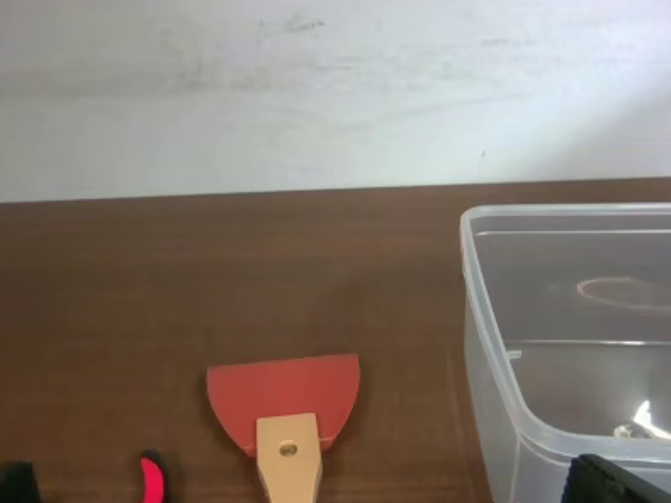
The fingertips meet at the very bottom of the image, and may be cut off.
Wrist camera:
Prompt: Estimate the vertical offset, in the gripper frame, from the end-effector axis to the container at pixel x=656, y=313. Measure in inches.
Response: Down: 3.6 inches.

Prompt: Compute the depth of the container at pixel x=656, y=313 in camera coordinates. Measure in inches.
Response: Around 13.5 inches.

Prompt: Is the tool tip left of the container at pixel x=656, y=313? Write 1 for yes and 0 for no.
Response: 1

